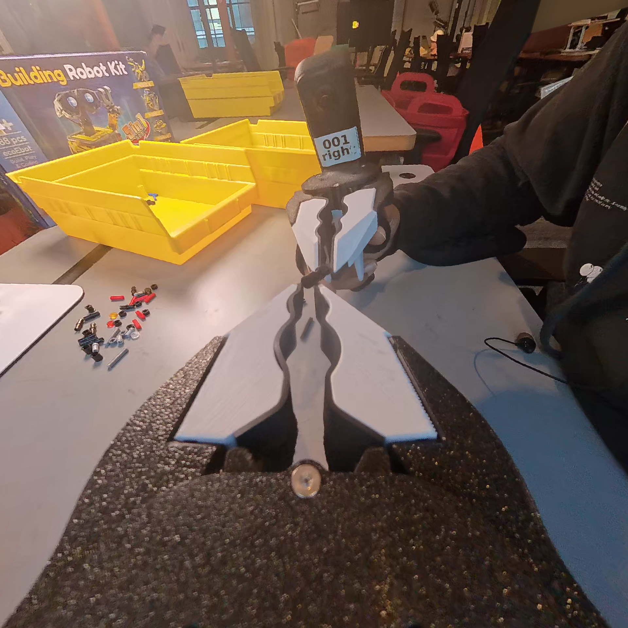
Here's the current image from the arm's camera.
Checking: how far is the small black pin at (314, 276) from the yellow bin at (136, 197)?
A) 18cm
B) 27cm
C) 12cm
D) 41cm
B) 27cm
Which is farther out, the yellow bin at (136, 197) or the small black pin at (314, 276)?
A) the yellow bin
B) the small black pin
A) the yellow bin
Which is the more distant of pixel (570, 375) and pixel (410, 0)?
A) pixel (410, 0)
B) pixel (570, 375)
A) pixel (410, 0)
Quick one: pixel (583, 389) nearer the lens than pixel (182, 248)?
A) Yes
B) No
A) Yes
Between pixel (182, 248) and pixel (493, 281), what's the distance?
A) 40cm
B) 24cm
A) 40cm
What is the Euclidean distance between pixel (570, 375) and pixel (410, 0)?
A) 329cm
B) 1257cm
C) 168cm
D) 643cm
D) 643cm
